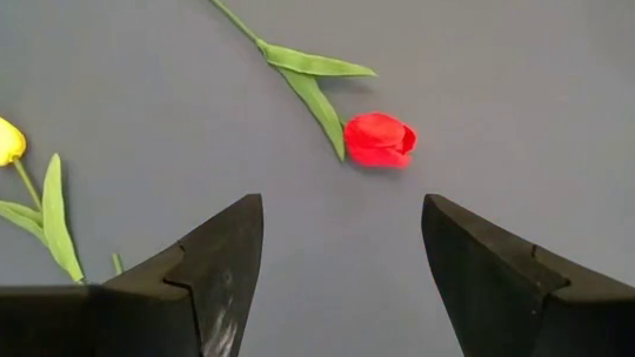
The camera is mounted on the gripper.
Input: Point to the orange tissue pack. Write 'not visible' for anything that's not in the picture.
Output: not visible
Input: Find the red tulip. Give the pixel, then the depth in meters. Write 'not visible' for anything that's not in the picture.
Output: x=381, y=136, 0.242 m
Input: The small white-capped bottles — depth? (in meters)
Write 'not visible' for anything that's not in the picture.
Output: not visible
